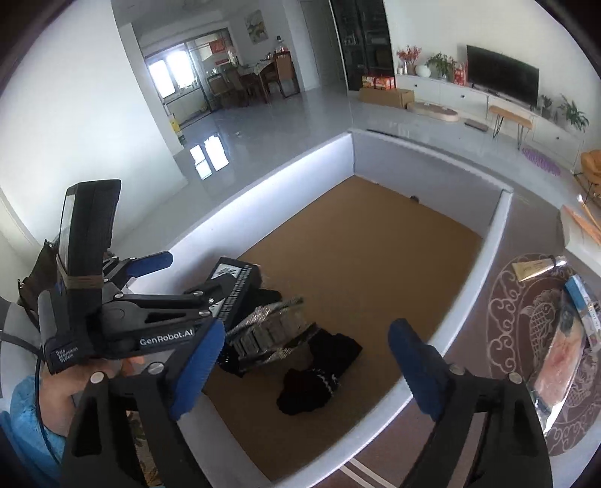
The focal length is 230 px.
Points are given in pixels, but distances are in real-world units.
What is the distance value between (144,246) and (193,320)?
178.4 centimetres

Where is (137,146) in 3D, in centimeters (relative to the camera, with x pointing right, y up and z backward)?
(-129.0, 87.3, -129.3)

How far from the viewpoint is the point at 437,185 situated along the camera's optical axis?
0.315m

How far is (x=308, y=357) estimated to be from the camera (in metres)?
0.246

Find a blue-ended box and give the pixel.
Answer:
[580,300]

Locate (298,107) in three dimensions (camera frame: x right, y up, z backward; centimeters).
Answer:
(-7.4, 213.4, -276.2)

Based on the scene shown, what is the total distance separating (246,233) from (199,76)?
5117 millimetres

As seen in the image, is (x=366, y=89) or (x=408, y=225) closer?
(x=408, y=225)

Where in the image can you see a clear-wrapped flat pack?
(564, 364)

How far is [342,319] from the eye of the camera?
0.266 meters

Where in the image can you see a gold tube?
(533, 267)

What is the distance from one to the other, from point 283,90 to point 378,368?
4308 millimetres

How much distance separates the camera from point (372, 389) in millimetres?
208

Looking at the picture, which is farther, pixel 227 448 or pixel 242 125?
pixel 242 125

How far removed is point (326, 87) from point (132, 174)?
3620 mm

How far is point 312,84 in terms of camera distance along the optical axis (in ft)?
10.913

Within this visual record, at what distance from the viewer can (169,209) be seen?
1732 millimetres

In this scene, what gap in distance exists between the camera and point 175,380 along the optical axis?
62mm

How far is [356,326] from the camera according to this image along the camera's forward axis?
0.843 feet

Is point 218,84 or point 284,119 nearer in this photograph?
point 284,119

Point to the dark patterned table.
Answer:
(503, 330)
